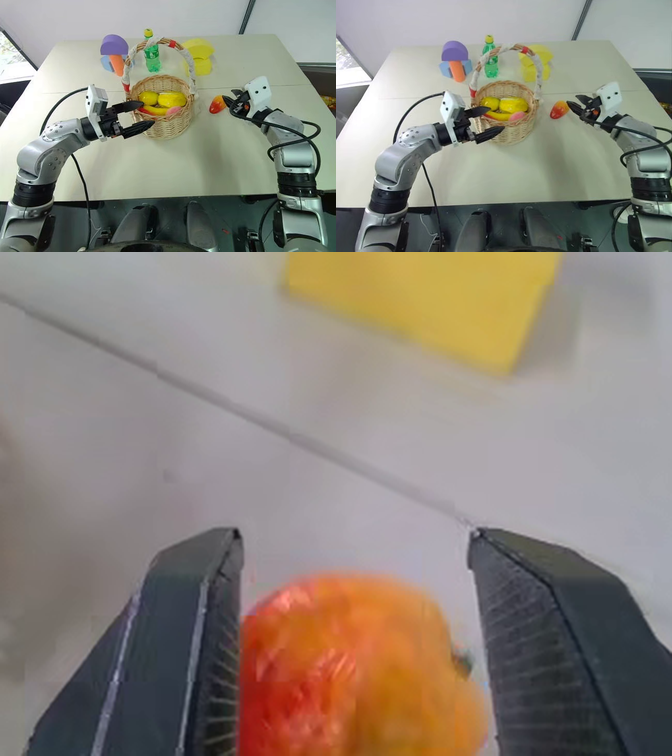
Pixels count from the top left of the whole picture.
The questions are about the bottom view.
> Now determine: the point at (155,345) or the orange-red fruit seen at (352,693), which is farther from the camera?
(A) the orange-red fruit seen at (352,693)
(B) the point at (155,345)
B
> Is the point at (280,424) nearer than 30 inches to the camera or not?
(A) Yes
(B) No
A
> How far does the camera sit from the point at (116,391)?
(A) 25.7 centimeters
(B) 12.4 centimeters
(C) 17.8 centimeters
A
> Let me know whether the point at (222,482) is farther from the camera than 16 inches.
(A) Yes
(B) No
B
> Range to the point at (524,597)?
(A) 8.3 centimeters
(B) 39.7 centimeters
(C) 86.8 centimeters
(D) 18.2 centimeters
A
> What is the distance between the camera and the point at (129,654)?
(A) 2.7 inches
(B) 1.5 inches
A
